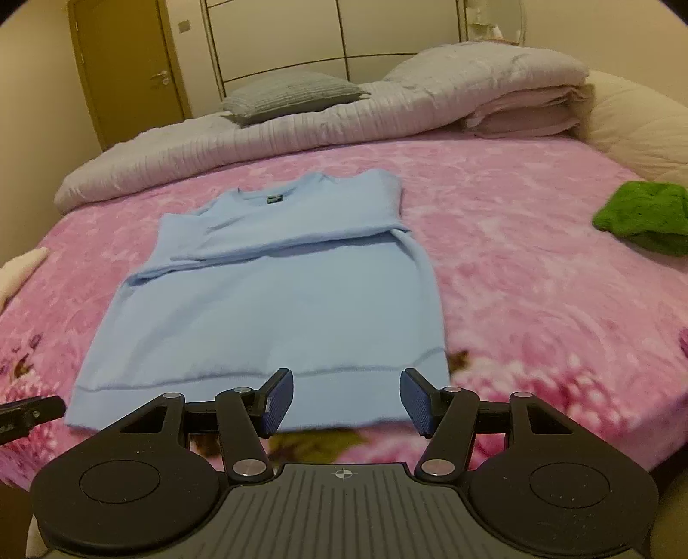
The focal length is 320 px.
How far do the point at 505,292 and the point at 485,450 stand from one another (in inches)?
8.25

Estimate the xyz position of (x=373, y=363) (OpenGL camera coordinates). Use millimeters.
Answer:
(36, -63, -275)

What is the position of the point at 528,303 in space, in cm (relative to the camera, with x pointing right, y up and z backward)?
(22.9, -1.3, -32.2)

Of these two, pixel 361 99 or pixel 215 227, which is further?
pixel 361 99

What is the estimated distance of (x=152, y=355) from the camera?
0.331m

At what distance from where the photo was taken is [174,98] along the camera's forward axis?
5.416 ft

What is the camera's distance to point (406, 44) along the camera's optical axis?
5.227ft

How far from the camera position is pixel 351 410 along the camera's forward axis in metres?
0.241

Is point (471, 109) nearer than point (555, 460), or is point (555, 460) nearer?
point (555, 460)

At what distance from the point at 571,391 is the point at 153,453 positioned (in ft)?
1.057

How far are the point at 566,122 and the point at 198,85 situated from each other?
2.122m

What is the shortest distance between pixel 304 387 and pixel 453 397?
0.194 metres

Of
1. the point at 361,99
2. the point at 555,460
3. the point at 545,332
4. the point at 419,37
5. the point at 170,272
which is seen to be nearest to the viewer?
the point at 555,460

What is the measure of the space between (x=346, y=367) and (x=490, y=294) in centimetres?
19.7

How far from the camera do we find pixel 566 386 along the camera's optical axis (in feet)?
0.767

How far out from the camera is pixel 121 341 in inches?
14.01

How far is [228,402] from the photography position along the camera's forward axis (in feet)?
0.292

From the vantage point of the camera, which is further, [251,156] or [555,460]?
[251,156]

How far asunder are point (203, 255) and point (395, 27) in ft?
6.831

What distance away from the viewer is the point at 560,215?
448mm

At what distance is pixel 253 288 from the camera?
39.2cm

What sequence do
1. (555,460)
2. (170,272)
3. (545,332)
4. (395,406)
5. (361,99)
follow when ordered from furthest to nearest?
(361,99), (170,272), (545,332), (395,406), (555,460)

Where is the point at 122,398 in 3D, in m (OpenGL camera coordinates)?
(-0.237, -0.119, -0.288)
